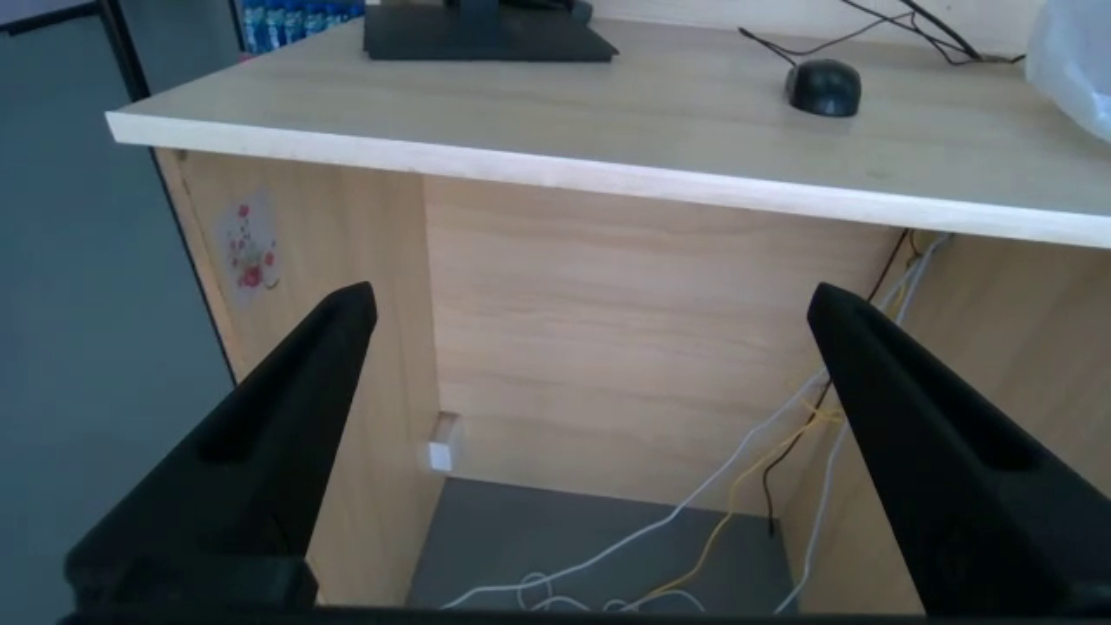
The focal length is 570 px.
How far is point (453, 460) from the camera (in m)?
1.109
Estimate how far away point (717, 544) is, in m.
1.114
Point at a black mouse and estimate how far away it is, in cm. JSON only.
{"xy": [823, 80], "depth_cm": 41.9}
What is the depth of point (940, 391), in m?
0.096
